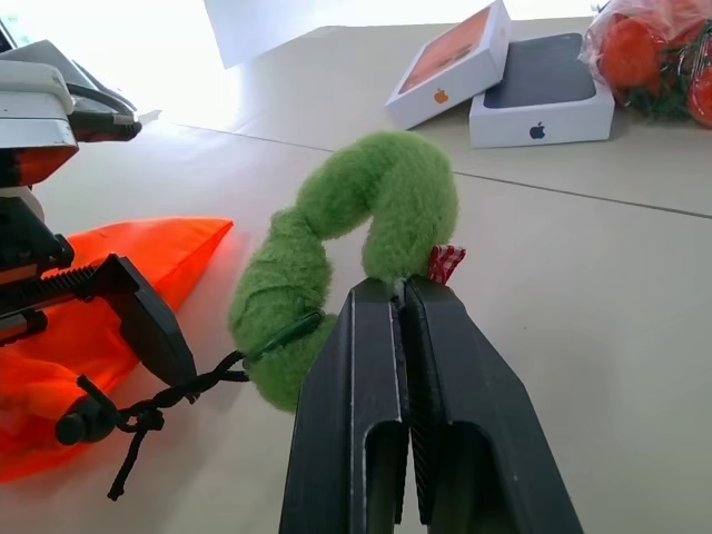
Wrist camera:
<question>0.14 m — is the spot at (423, 512) closer than that to the camera? Yes or no?</question>
<answer>Yes</answer>
<question>The spot at (30, 383) is how far from the camera?</question>
<answer>0.164 m</answer>
<question>Camera-to-spot at (614, 142) range?</question>
<answer>0.288 m</answer>
